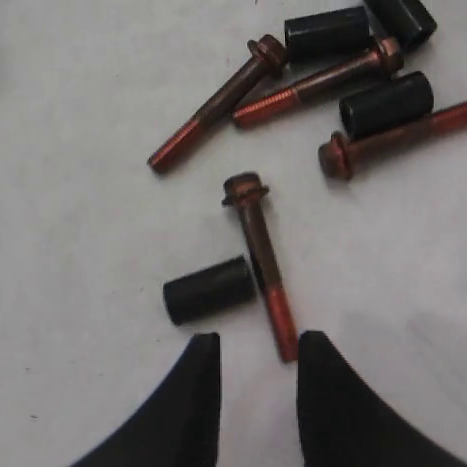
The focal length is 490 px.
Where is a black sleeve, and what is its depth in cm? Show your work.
Location: (211, 290)
Edges: (166, 307), (251, 276)
Size in the image = √((251 - 166)² + (307 - 276)²) = 90 px
Physical size ≈ 3.5 cm
Depth = focal length · physical size / size in the image = 490 · 3.5 / 90 = 19.1 cm
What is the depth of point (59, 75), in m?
0.22
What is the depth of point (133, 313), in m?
0.20
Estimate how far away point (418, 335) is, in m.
0.20
